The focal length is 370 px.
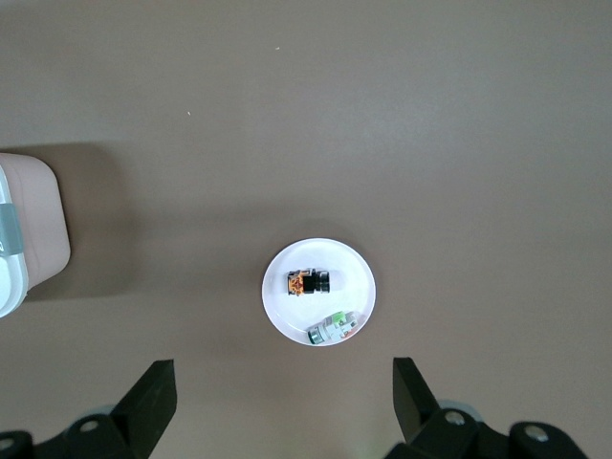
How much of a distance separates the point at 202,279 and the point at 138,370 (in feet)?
0.700

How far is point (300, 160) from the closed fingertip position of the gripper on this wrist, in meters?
0.452

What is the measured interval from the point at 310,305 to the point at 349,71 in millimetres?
376

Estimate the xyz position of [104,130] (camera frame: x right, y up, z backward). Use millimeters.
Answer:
(-324, 160, -584)

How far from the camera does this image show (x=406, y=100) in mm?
560

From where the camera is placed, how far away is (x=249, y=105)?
570 mm

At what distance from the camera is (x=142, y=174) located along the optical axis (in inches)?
23.43

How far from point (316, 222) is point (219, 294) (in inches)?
8.08

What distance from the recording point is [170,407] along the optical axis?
0.144 m

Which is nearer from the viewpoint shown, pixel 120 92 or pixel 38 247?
pixel 38 247

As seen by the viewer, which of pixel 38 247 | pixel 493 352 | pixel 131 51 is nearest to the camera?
pixel 38 247

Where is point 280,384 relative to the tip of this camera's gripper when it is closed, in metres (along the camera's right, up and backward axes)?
(-0.038, -0.214, -0.492)

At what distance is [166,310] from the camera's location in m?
0.637

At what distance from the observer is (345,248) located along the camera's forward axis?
0.594 metres

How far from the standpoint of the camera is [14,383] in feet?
2.209

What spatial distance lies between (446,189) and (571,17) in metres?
0.297

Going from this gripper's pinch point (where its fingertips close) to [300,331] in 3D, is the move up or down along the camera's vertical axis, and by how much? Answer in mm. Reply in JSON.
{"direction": "down", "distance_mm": 110}

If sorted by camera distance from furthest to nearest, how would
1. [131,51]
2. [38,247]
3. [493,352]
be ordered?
[493,352]
[131,51]
[38,247]

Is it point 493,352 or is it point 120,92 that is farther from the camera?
point 493,352

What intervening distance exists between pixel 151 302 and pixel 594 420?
80.1cm

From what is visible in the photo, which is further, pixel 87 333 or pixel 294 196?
pixel 87 333

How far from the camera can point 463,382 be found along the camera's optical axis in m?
0.643

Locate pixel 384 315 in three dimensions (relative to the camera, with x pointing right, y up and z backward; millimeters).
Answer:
(130, -142, -625)

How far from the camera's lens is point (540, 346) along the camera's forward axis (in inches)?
24.63

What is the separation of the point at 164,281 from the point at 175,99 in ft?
0.976

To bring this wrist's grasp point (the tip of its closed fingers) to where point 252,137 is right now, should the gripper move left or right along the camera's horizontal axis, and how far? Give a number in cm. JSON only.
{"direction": "left", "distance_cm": 7.5}

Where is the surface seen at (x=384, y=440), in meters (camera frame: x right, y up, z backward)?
(0.140, -0.382, -0.669)
